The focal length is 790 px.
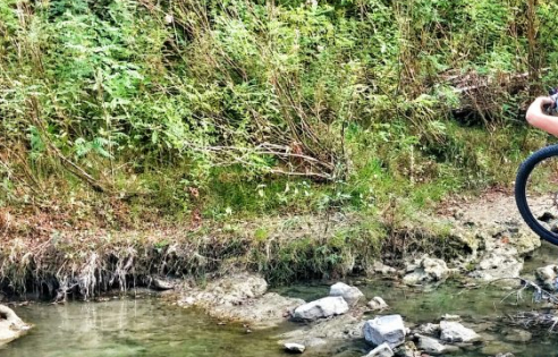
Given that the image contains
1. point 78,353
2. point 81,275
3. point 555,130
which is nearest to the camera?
point 555,130

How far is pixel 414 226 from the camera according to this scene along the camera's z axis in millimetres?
8844

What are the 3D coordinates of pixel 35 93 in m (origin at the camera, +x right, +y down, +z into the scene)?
(-2.50, -0.89, 8.38)

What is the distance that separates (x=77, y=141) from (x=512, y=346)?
4797 mm

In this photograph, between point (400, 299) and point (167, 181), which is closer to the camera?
point (400, 299)

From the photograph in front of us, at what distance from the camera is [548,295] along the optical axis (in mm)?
7135

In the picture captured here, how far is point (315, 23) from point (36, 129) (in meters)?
3.36

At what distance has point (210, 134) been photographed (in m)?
9.02

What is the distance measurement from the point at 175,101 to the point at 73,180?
141 cm

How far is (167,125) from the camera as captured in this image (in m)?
8.75

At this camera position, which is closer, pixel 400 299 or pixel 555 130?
pixel 555 130

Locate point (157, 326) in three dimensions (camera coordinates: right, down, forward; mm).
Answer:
(-1071, 1309, 7336)

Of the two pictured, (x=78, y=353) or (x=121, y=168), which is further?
(x=121, y=168)

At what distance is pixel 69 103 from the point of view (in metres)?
8.78

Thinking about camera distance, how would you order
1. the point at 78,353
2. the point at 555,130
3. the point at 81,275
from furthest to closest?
1. the point at 81,275
2. the point at 78,353
3. the point at 555,130

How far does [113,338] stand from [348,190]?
333cm

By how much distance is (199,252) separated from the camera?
27.9 feet

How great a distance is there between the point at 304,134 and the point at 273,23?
1.42 m

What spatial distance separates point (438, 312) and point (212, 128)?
3.32 meters

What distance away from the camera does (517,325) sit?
6799 millimetres

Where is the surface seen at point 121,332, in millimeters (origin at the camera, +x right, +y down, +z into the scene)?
(-1355, 1331, 7218)

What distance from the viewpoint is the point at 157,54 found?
912cm

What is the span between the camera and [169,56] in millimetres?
9696
